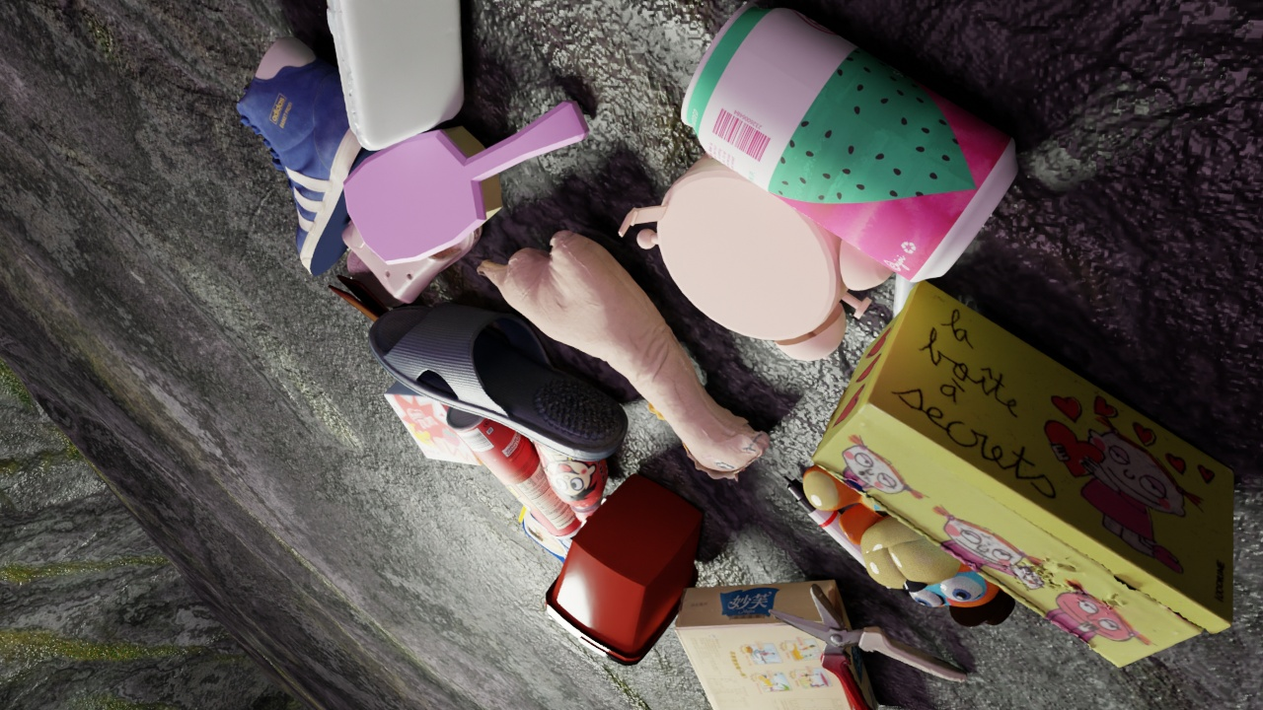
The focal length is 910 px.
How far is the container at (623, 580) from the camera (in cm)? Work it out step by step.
Opposite edges: (674, 492), (583, 642)
True size across the line of sight ≈ 17.9 cm
Size in pixels = √((674 - 583)² + (642 - 492)²) = 175 px
Depth = focal length · true size / size in pixels = 910 · 17.9 / 175 = 93.1 cm
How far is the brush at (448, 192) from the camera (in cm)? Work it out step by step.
Opposite edges: (354, 227), (588, 126)
True size across the line of sight ≈ 19.8 cm
Size in pixels = √((588 - 354)² + (227 - 126)²) = 255 px
Depth = focal length · true size / size in pixels = 910 · 19.8 / 255 = 70.7 cm
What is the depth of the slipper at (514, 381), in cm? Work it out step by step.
Opposite edges: (374, 321), (627, 427)
True size across the line of sight ≈ 25.2 cm
Size in pixels = √((627 - 374)² + (427 - 321)²) = 274 px
Depth = focal length · true size / size in pixels = 910 · 25.2 / 274 = 83.7 cm
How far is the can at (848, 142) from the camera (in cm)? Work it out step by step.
Opposite edges: (703, 55), (983, 225)
True size across the line of sight ≈ 17.7 cm
Size in pixels = √((983 - 703)² + (225 - 55)²) = 328 px
Depth = focal length · true size / size in pixels = 910 · 17.7 / 328 = 49.1 cm
